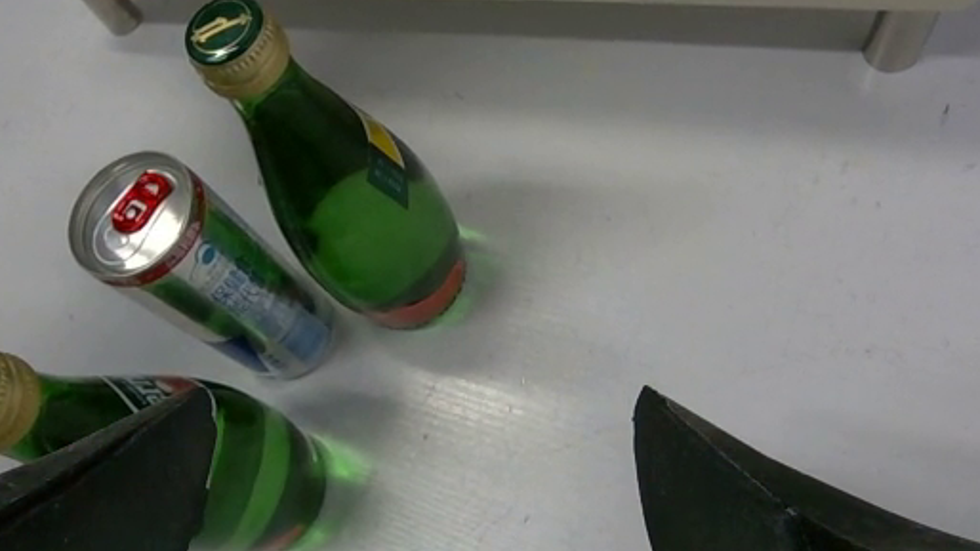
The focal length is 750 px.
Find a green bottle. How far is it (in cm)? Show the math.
Location: (361, 208)
Opposite edges: (270, 195), (378, 123)
Size in the image = √((378 - 270)² + (195 - 123)²) = 130 px
Real size ≈ 4.6 cm
Distance from the camera = focal length × real size / size in the image = 750 × 4.6 / 130 = 26.5 cm
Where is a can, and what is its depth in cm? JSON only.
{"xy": [153, 235], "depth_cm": 26.3}
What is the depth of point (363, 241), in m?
0.282
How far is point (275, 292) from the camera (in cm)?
31.8
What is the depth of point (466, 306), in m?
0.369
